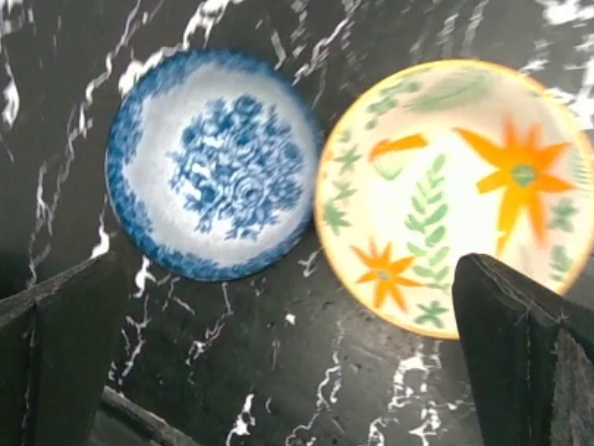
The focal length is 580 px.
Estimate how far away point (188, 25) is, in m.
0.350
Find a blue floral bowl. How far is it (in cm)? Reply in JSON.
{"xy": [214, 141], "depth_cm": 33.4}
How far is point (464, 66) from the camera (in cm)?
25.2
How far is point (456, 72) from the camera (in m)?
0.254
